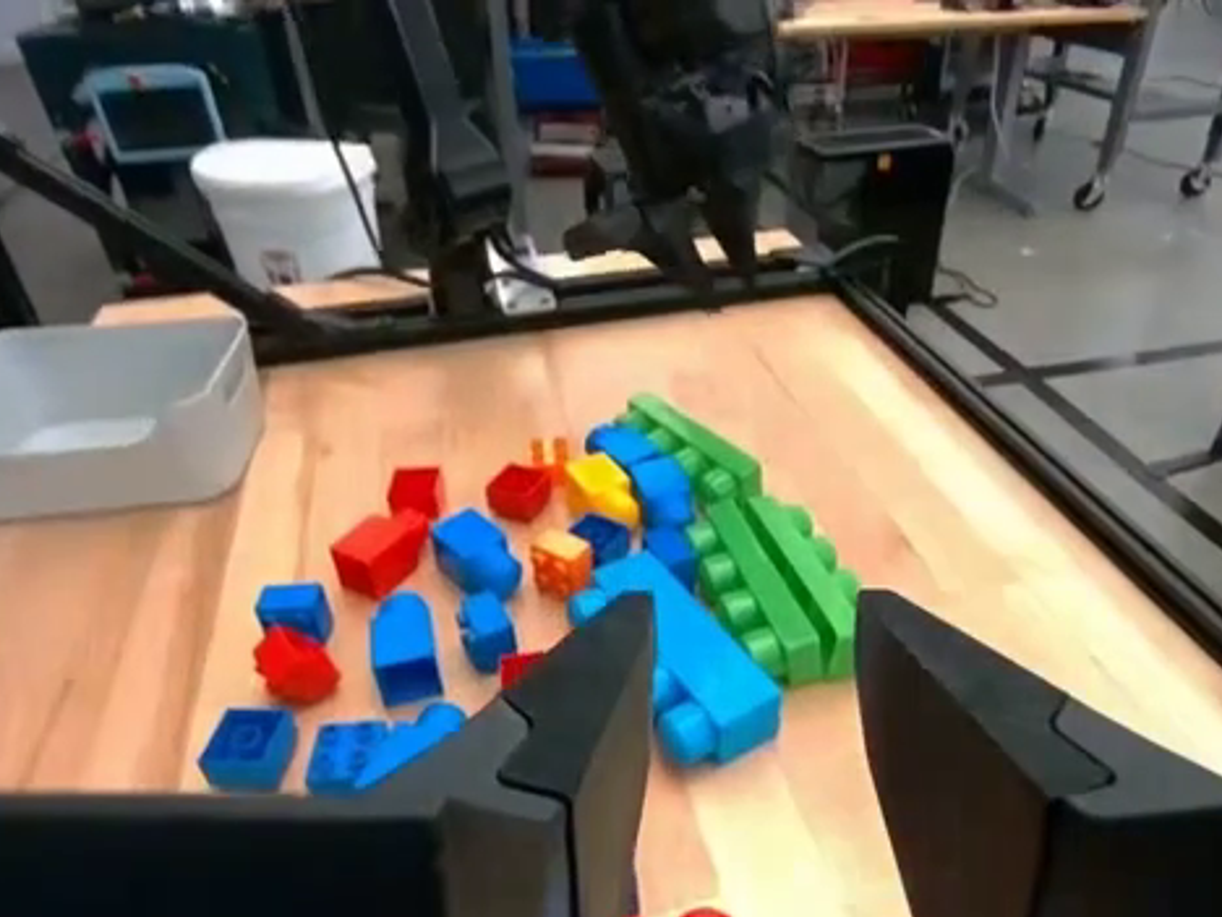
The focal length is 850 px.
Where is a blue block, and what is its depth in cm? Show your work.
Position in the image: (254, 740)
Opposite edges: (207, 749), (293, 749)
Apparent size = 293 - 207 = 86 px
Actual size: about 3.8 cm
Distance from the camera = focal length * actual size / apparent size = 850 * 3.8 / 86 = 37.6 cm
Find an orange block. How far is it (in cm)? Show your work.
Position in the image: (560, 552)
Opposite edges: (561, 531), (561, 596)
Apparent size = 596 - 531 = 65 px
Actual size: about 3.8 cm
Distance from the camera = focal length * actual size / apparent size = 850 * 3.8 / 65 = 49.7 cm
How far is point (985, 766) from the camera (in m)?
0.07
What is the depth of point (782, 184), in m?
2.73
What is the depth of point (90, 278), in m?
2.97
